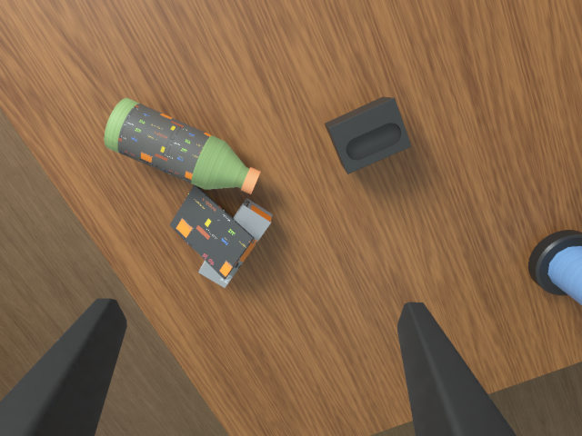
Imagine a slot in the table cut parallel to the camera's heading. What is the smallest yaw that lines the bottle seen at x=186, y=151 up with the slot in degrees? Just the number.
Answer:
67
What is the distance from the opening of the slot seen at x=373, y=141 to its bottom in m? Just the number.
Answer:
0.007
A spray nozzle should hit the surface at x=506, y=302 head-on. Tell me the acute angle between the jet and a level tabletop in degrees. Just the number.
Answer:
90
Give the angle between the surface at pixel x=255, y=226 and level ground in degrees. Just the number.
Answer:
0
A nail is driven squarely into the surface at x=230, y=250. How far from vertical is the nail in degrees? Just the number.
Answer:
28
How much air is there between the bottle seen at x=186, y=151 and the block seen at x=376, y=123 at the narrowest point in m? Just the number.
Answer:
0.092
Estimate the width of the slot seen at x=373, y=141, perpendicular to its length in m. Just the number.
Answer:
0.025
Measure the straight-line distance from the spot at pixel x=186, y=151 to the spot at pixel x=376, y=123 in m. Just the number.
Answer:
0.206
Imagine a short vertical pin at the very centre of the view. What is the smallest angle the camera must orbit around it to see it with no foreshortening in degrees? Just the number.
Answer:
71
